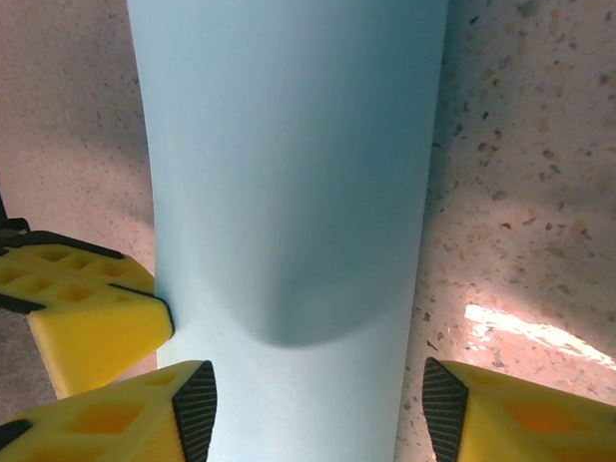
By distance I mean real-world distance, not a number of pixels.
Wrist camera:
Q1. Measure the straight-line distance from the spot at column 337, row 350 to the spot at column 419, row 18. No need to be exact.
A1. 3 inches

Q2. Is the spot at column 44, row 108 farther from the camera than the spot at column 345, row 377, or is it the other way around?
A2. the spot at column 44, row 108

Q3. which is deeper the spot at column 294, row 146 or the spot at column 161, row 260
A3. the spot at column 161, row 260

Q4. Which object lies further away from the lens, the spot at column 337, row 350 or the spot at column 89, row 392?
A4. the spot at column 337, row 350

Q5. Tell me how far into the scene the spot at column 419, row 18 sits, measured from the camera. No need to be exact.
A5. 3 inches

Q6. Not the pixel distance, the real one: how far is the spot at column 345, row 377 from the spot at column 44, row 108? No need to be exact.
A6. 14 inches

